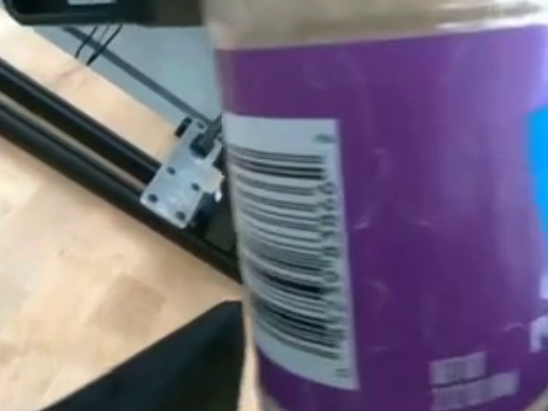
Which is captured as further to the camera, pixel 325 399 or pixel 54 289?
pixel 54 289

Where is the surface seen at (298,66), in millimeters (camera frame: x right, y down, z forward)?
(3, -16, 65)

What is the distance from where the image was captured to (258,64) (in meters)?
0.069

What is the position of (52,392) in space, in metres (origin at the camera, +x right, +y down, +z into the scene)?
(-0.149, 0.127, 0.398)

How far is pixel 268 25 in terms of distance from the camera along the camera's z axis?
66mm

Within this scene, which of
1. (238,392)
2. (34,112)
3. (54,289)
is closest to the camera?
(238,392)

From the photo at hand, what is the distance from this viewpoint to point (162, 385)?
0.071 metres

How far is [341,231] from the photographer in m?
0.068

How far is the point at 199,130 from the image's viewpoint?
2.228 feet

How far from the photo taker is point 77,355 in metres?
0.427

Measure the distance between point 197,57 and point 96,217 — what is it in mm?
2401

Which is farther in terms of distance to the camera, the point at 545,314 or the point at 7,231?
the point at 7,231

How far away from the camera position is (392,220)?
66mm

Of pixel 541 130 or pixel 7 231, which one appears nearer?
pixel 541 130

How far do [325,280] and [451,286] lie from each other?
1.5 centimetres

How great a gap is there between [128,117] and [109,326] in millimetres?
279

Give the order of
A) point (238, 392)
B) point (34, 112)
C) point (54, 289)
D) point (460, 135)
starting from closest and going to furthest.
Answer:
point (460, 135) → point (238, 392) → point (54, 289) → point (34, 112)

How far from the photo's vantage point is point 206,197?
602 millimetres

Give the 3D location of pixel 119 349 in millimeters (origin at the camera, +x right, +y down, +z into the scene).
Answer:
(-117, 111, 450)

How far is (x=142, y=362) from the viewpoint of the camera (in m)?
0.080

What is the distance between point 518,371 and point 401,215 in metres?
0.028

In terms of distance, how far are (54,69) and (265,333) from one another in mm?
624
